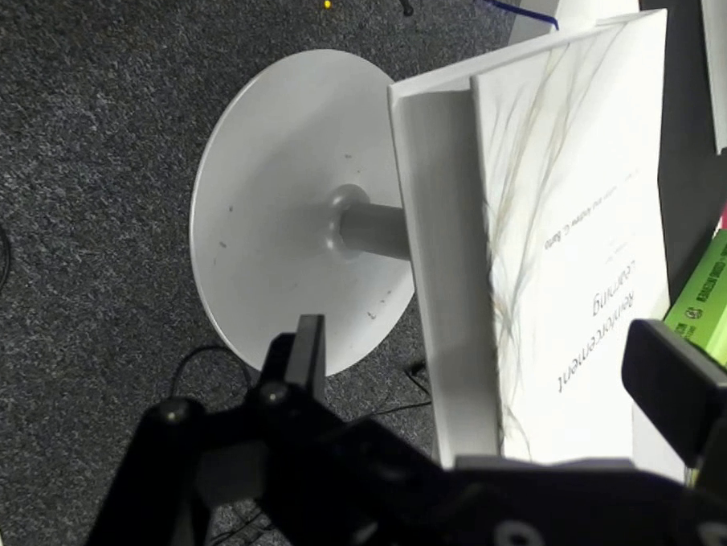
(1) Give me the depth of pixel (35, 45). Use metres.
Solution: About 0.740 m
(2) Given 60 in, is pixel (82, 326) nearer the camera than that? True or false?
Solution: True
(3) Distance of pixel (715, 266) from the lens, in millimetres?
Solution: About 576 mm
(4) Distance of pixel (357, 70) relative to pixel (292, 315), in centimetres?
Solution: About 53.0 cm
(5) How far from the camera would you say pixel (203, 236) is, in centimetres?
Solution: About 96.2 cm
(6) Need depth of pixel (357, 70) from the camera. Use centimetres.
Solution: About 114.7 cm
